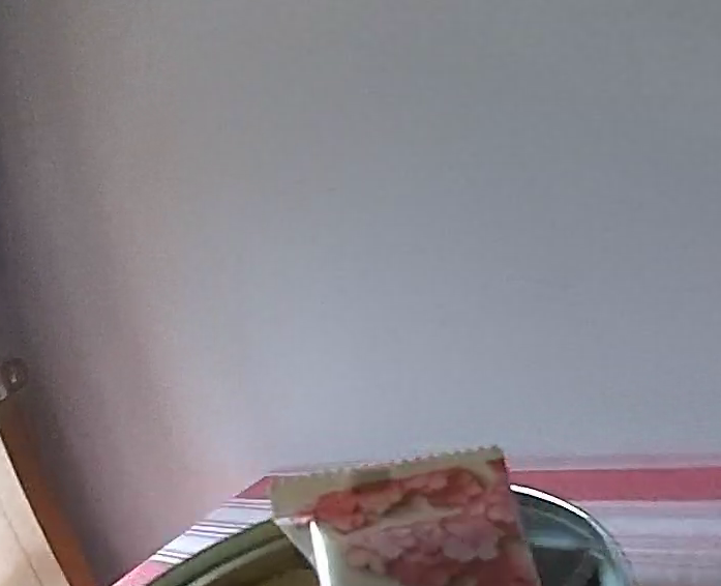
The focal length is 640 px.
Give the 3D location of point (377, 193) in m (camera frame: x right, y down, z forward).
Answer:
(0.012, -0.084, 0.527)

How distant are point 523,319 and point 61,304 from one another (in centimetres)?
66.3

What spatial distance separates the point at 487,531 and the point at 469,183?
0.40 metres

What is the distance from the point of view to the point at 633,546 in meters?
0.32

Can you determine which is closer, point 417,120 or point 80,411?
point 417,120

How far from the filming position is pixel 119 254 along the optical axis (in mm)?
743

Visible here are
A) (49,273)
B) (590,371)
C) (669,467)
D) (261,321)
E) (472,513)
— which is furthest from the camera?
(49,273)

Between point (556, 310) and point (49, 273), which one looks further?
point (49, 273)

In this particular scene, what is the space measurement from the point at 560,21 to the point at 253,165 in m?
0.31

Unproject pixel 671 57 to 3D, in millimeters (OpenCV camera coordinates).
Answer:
(196, -172, 374)

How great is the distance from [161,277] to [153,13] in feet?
0.99

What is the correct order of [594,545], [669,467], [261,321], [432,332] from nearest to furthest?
[594,545] → [669,467] → [432,332] → [261,321]

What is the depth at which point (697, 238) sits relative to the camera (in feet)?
1.28

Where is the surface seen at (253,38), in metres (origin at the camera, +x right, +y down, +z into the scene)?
(-0.105, -0.244, 0.565)

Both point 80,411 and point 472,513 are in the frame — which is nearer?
point 472,513

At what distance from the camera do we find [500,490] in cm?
11.5

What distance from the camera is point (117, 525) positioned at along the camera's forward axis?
0.91 m

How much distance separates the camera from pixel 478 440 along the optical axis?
0.52 meters

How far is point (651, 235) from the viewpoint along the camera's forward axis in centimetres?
41.0

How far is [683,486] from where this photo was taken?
14.45 inches

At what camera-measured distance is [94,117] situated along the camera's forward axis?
2.375 feet

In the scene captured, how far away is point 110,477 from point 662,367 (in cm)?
78.5

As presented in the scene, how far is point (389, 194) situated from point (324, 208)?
6.8cm
